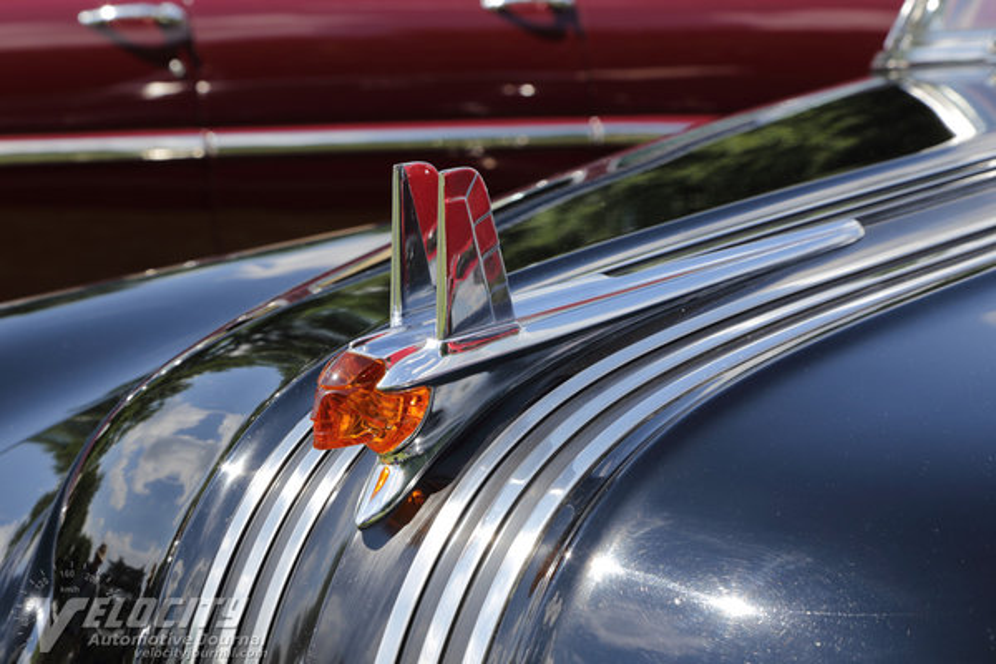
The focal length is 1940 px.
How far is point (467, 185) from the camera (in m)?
1.137
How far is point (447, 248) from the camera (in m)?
1.117
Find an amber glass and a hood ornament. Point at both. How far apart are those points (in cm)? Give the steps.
Amber glass: at (364, 407), depth ≈ 113.8 cm
Hood ornament: at (487, 317), depth ≈ 115.5 cm
Difference in the image plane ≈ 8.9 cm
Depth difference = 115.5 - 113.8 = 1.7 cm
Distance = √(difference in the image plane² + depth difference²) = √(8.9² + 1.7²) = 9.1 cm
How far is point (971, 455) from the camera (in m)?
1.077
